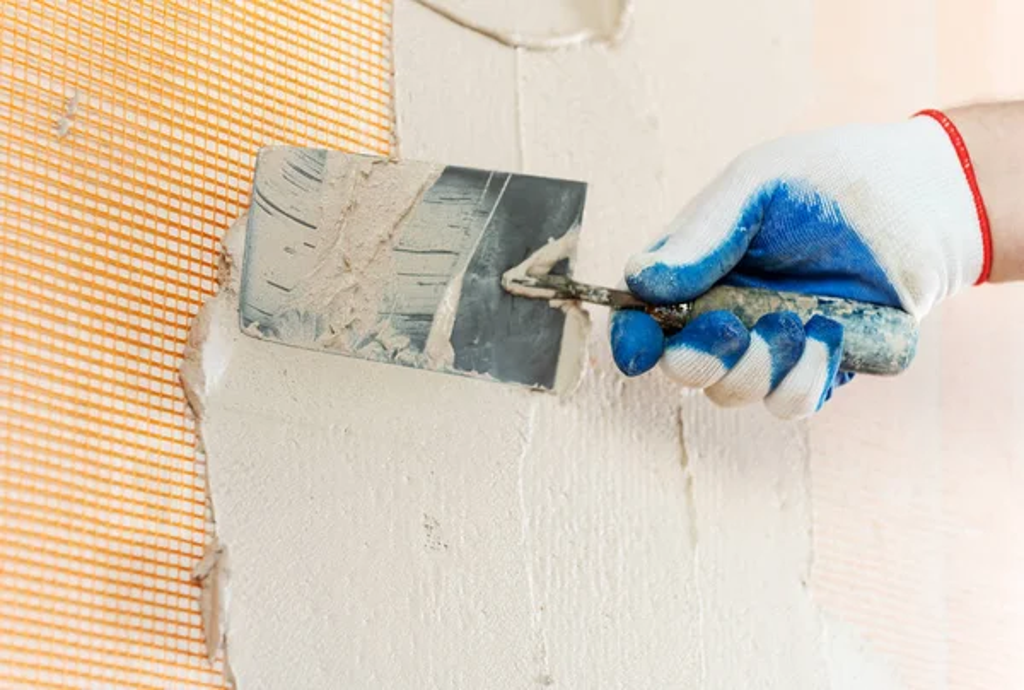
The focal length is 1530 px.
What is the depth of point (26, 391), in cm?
59.3
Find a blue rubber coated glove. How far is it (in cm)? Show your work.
Position in the image: (809, 248)
Edges: (618, 364), (966, 163)
Size in pixels = sqrt((966 - 618)^2 + (364 - 163)^2) = 402 px
Actual size: about 17.2 cm
Depth = focal length * actual size / size in pixels = 1530 * 17.2 / 402 = 65.5 cm
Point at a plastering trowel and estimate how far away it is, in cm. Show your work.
Position in the image: (465, 270)
Edges: (250, 239), (915, 342)
Size in pixels = sqrt((915 - 250)^2 + (342 - 239)^2) = 673 px
Actual size: about 27.5 cm
Depth = focal length * actual size / size in pixels = 1530 * 27.5 / 673 = 62.5 cm
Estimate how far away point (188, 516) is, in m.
0.62
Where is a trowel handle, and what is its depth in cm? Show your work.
Position in the image: (861, 323)
Edges: (649, 309), (915, 344)
Size in pixels = sqrt((915 - 649)^2 + (344 - 309)^2) = 268 px
Actual size: about 10.9 cm
Depth = focal length * actual size / size in pixels = 1530 * 10.9 / 268 = 62.2 cm
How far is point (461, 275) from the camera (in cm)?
62.4
